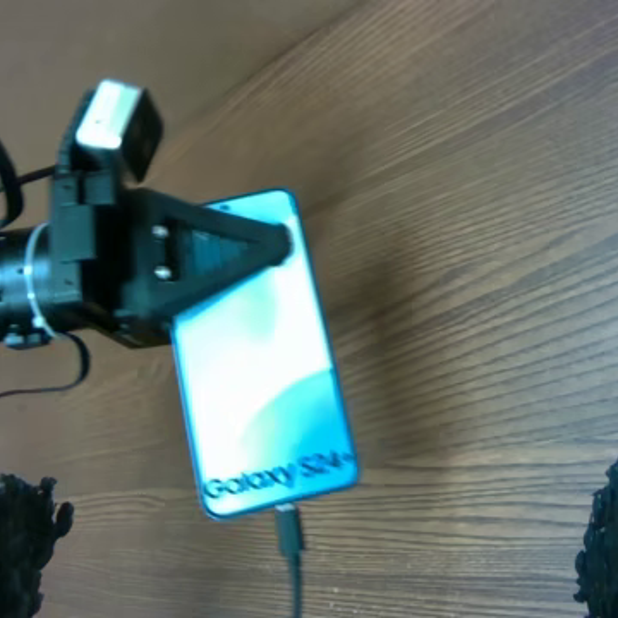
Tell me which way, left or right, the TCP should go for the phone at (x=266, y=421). Left.
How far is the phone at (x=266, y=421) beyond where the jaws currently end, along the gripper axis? 141mm.
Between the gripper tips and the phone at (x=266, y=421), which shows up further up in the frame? The phone at (x=266, y=421).
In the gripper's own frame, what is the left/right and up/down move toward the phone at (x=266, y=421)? 28mm left / 84mm down.
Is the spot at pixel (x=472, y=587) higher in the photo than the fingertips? No.
